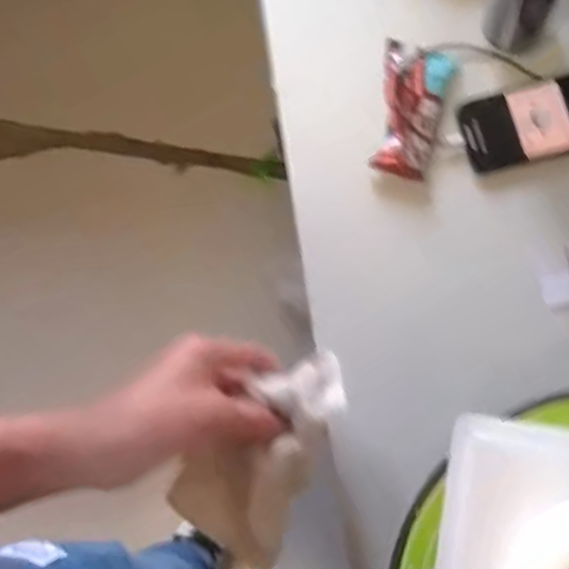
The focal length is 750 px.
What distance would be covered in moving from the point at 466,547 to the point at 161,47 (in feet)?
4.332

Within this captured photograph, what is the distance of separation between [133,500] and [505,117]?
93.7 centimetres

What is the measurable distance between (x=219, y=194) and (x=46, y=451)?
1.173 meters

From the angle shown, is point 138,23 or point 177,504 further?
point 138,23

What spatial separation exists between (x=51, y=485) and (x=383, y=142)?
0.398 meters

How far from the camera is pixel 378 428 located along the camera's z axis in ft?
2.305

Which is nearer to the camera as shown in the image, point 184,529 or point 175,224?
point 184,529

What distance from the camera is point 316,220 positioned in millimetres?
695

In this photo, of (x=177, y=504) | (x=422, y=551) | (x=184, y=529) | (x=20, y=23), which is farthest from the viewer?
(x=20, y=23)

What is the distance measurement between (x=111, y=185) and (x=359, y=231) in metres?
1.071

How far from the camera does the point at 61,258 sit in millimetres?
1686

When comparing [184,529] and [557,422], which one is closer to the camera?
[557,422]

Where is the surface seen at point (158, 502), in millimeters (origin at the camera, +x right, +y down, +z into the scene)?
(-209, 366, 1318)

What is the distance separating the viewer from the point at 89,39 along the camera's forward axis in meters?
1.560

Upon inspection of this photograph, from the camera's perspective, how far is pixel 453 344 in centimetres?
68.7

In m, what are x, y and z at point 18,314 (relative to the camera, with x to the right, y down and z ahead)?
(-0.566, 0.062, 1.691)

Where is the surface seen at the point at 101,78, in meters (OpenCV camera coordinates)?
(-0.380, -0.434, 1.601)

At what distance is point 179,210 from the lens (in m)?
1.619

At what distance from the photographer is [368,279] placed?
701 millimetres

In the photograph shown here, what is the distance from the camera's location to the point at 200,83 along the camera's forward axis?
1630 millimetres

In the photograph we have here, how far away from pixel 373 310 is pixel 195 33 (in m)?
1.049

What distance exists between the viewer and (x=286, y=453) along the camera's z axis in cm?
53.1

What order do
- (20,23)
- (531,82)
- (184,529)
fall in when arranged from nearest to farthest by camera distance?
(531,82)
(184,529)
(20,23)
